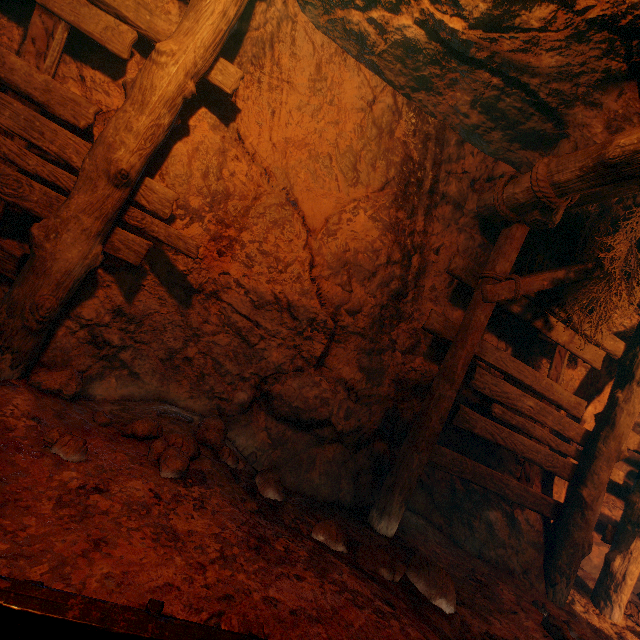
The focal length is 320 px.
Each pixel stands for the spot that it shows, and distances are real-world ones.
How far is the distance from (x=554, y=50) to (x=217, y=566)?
4.46 meters

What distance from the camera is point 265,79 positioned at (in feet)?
11.5

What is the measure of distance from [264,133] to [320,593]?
13.2 ft

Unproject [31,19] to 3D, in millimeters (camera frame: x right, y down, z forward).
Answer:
(-2321, -2417, 2574)

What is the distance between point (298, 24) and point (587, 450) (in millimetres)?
6212

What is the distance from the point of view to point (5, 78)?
2471 mm

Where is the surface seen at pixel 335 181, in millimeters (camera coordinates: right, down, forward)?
(183, -1635, 3777)

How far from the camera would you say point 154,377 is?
333 cm

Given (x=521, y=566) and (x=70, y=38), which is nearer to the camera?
(x=70, y=38)

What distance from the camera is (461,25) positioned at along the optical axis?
2.77m

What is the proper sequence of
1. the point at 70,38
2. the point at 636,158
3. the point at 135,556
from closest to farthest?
the point at 135,556, the point at 636,158, the point at 70,38

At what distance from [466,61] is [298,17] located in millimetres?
1851

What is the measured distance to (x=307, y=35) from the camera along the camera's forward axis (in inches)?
139

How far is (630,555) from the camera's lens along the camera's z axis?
4.23m

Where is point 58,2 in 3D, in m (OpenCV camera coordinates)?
(-2.08, -2.52, 2.54)

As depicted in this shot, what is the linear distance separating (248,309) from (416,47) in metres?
3.17

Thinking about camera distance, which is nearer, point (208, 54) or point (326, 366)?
point (208, 54)

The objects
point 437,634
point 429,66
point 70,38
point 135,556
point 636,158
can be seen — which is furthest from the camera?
point 429,66

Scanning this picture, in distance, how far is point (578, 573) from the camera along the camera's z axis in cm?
484

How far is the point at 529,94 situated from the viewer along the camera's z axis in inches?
124

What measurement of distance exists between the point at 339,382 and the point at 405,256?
1715 millimetres

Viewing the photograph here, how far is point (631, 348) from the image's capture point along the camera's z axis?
4312mm
